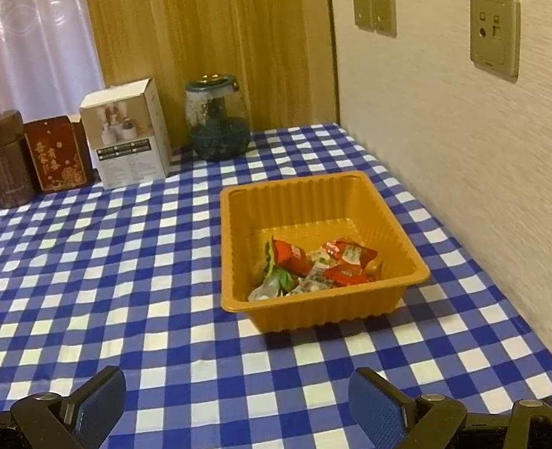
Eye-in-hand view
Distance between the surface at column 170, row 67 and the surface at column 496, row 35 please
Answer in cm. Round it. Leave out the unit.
68
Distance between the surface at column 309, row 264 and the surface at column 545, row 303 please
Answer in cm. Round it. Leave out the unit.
29
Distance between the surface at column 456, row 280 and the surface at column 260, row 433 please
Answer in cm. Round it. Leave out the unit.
31
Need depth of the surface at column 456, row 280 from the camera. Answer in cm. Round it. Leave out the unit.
52
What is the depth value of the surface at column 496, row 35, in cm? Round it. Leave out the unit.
41
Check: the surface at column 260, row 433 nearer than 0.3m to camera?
No.
